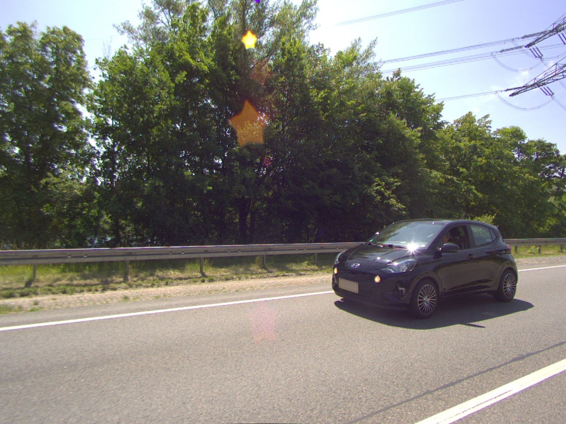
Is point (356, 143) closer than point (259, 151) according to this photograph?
No

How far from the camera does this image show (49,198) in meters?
11.9

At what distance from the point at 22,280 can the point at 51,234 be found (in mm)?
5201

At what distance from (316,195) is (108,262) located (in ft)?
33.6

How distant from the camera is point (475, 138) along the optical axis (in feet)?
88.3

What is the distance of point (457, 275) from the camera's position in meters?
5.83

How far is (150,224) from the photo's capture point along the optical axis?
39.8 feet

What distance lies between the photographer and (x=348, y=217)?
17319mm

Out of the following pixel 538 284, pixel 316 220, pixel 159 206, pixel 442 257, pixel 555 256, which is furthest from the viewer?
pixel 316 220

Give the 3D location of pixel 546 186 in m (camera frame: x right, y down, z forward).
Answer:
(22.43, -2.14, 30.62)

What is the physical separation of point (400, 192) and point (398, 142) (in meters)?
3.40

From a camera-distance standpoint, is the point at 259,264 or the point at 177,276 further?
the point at 259,264

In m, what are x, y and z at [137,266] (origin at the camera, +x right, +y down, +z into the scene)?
(-4.32, 1.54, 10.12)

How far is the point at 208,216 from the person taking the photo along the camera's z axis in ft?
52.8

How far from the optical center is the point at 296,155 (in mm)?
17192

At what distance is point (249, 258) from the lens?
41.4ft

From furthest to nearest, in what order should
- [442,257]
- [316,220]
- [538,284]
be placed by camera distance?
1. [316,220]
2. [538,284]
3. [442,257]

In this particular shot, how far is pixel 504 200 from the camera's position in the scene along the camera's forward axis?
2557cm

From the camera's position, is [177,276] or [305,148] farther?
[305,148]

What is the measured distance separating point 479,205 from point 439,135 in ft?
24.6

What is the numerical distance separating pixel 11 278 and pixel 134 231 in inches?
244

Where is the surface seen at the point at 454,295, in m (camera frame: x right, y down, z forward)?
(2.76, 1.30, 5.74)

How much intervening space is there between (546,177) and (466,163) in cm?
727
